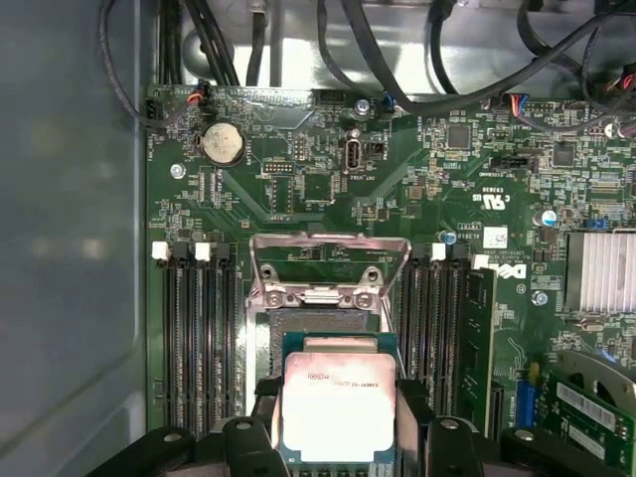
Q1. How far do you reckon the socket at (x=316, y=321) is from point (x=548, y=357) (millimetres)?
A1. About 133 millimetres

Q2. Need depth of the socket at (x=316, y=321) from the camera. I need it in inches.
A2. About 8.2 inches

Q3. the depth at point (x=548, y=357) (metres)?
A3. About 0.219 metres

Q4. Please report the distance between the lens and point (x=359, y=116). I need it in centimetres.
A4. About 20.8 centimetres

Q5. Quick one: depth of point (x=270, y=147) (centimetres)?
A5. About 20.7 centimetres

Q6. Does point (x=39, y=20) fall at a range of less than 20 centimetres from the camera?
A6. Yes

